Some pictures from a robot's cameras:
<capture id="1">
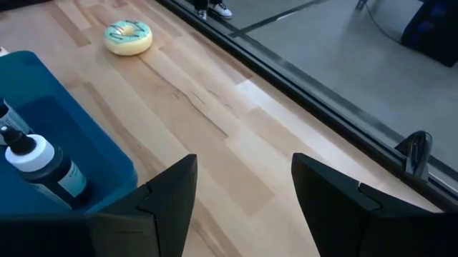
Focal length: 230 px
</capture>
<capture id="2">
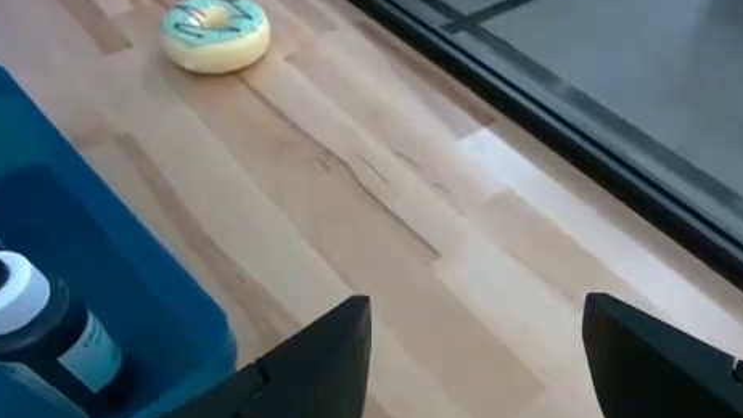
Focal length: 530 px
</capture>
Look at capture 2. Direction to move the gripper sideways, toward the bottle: left.
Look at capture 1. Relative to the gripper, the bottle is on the left.
